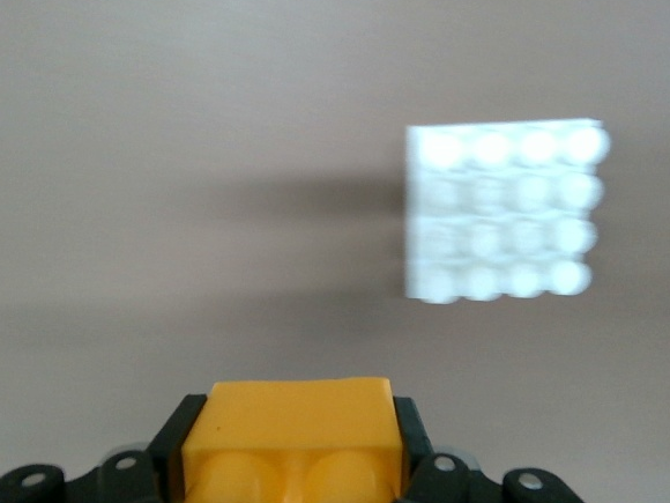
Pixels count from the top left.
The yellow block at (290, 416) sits 0.13 m from the camera.
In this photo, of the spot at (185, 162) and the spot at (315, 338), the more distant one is the spot at (315, 338).
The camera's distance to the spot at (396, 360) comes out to 0.36 m.
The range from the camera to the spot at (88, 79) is 0.28 m.
